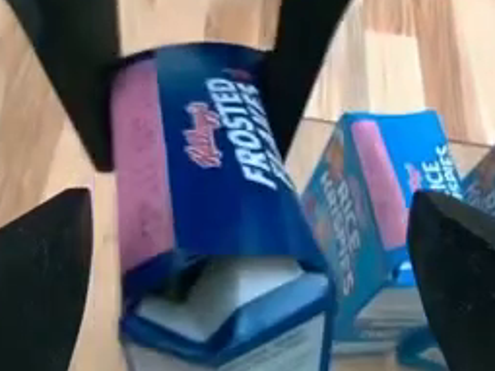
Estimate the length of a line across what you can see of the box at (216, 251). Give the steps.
Actual size ≈ 3.4 cm
Edge pixels: (119, 256), (316, 246)
Size in the image = √((316 − 119)² + (256 − 246)²) = 197 px
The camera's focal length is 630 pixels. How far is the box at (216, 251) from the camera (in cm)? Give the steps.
Distance from the camera = focal length × actual size ÷ size in the image = 630 × 3.4 ÷ 197 = 10.9 cm
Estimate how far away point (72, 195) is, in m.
0.10
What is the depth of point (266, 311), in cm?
10.3
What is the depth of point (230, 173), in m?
0.11
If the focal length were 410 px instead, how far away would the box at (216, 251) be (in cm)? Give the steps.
Distance from the camera = focal length × actual size ÷ size in the image = 410 × 3.4 ÷ 197 = 7.1 cm
